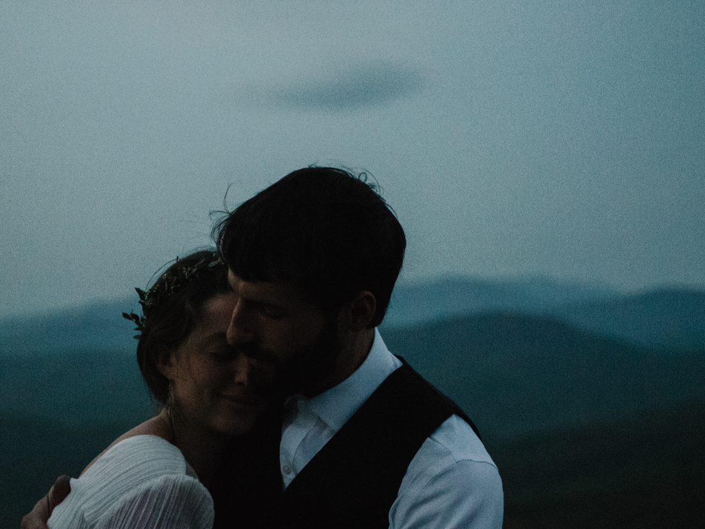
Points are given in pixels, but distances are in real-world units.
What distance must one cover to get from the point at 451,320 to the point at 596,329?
0.50 metres

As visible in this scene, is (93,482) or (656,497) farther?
(656,497)

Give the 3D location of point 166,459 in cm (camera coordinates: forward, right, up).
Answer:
(119, -27, -28)

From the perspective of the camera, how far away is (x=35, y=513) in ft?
4.25

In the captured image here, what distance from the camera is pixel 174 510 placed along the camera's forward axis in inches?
44.8

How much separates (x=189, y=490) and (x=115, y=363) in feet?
6.48

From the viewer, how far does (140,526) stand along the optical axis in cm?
112

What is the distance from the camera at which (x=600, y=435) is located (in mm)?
2896

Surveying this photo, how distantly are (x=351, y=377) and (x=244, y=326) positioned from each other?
20cm

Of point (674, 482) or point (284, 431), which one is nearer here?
point (284, 431)

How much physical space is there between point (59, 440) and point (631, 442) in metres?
1.97

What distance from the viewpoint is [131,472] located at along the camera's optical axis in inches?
46.1

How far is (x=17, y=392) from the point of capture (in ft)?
9.57

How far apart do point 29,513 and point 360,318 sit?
2.01 feet

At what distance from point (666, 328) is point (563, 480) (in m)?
0.65

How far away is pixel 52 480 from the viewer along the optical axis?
280 cm

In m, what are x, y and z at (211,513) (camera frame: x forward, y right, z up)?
(1.19, -0.20, -0.36)

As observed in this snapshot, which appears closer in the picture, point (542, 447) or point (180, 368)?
point (180, 368)

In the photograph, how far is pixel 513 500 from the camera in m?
2.78

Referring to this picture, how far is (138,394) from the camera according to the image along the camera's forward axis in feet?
9.91

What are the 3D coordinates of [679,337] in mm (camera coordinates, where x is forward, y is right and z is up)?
(2981, 1124, -253)
